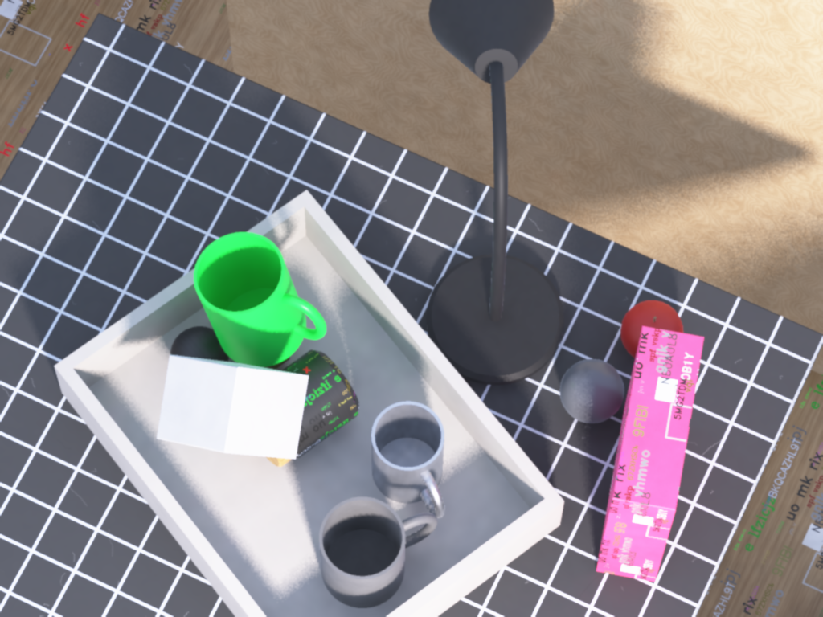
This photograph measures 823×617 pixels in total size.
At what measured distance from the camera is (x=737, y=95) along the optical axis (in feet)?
10.627

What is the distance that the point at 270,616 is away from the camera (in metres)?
2.895

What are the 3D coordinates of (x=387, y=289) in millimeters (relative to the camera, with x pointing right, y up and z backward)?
(-23, 18, -2941)

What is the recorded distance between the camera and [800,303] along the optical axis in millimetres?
3636

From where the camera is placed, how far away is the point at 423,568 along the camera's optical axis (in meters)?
2.914

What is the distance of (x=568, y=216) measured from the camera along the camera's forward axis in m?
3.724

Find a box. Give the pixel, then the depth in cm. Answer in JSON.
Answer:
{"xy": [650, 453], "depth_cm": 272.5}

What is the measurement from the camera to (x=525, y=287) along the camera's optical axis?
3.004 metres

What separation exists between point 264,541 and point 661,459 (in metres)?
0.423

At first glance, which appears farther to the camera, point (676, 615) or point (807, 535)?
point (807, 535)

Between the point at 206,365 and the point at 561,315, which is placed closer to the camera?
the point at 206,365

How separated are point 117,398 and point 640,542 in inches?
21.16

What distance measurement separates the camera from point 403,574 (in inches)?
114.44

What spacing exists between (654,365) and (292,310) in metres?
0.358

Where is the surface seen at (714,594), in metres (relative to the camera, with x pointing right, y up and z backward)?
(0.365, -0.345, -3.691)

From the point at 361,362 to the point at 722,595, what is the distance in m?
0.869

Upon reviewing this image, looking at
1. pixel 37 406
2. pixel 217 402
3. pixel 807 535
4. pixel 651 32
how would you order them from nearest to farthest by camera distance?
pixel 217 402 < pixel 37 406 < pixel 651 32 < pixel 807 535

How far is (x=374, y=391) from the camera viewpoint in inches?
117.28
